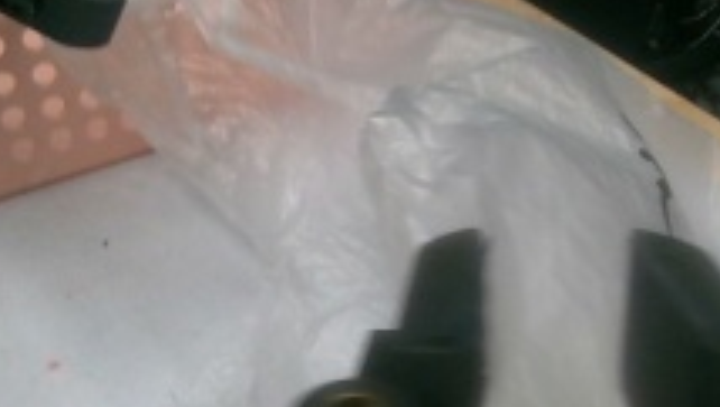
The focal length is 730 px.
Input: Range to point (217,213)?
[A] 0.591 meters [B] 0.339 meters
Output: [B] 0.339 meters
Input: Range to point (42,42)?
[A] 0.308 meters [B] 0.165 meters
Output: [A] 0.308 meters
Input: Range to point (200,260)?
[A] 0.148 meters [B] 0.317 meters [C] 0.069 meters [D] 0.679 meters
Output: [B] 0.317 meters
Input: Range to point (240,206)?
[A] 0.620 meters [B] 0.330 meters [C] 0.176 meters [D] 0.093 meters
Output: [B] 0.330 meters
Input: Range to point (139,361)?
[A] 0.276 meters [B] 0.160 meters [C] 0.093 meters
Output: [A] 0.276 meters
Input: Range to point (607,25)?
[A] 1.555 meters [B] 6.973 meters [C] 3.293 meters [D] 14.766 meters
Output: [A] 1.555 meters
